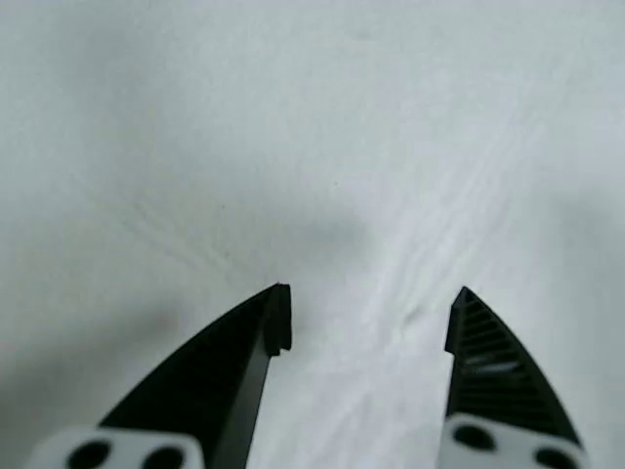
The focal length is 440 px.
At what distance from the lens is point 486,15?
0.209 meters

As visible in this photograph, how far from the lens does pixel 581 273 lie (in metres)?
0.176

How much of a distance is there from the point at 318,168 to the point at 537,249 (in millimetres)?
94

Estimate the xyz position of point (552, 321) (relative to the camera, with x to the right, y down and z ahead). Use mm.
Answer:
(92, 34, 170)

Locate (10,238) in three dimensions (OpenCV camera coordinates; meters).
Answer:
(-0.114, 0.002, 0.166)

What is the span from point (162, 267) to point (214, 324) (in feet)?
0.209

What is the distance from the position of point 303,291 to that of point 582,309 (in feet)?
0.358

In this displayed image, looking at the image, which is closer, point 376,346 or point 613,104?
point 376,346

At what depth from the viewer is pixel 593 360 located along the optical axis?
0.167m

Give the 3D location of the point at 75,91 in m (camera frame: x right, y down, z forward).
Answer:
(-0.099, -0.059, 0.184)

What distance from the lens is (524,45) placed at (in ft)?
0.675

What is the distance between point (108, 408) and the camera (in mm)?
153

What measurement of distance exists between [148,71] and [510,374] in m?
0.177

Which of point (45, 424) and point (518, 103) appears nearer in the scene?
point (45, 424)

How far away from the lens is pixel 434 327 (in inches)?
6.55

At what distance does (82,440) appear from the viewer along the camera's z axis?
73 mm

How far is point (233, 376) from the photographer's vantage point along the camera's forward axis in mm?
94

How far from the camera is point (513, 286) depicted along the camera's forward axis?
0.173 meters

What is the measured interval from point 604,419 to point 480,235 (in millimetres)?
80

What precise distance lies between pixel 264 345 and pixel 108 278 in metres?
0.082
